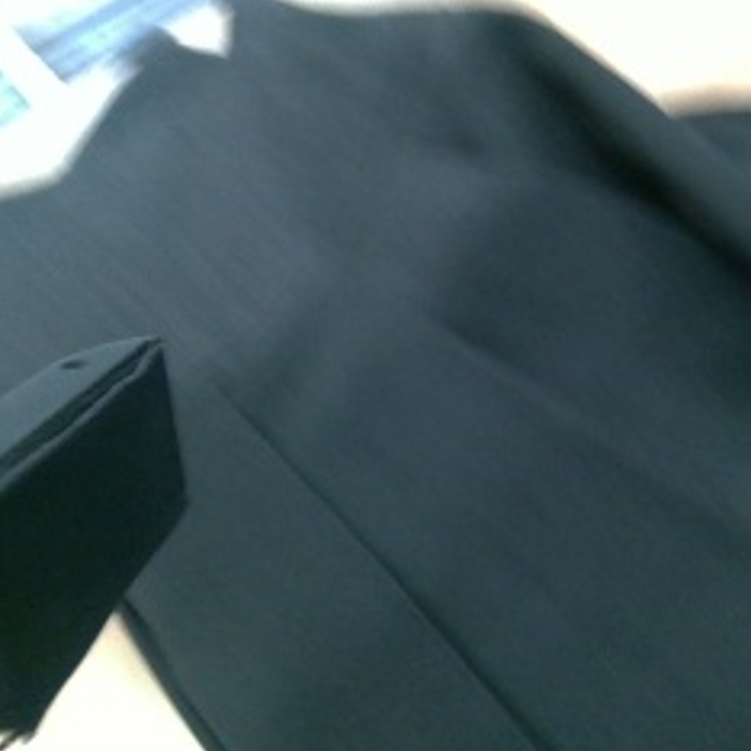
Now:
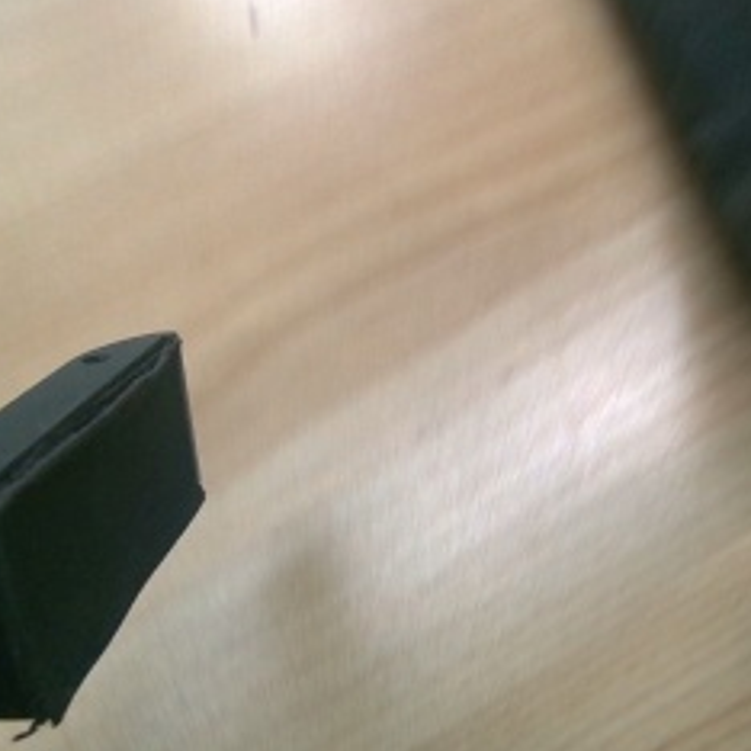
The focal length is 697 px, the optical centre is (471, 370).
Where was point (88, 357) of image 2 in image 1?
on the gripper
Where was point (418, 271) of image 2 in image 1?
out of view
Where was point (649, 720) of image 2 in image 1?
out of view
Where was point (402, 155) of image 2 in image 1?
out of view
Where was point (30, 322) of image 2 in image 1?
out of view
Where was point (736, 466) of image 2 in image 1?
out of view
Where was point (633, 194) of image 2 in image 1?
out of view
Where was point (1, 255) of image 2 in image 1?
out of view
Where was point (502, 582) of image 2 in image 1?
out of view
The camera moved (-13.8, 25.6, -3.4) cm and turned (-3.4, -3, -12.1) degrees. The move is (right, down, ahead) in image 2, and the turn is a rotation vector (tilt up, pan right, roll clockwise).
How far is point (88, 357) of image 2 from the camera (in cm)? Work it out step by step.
Match in image 1: it moves with the camera, so can't triangulate
Estimated depth ≈ 8.1 cm
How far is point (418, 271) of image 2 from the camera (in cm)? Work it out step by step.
Match in image 1: out of view, so can't triangulate
Estimated depth ≈ 14.2 cm
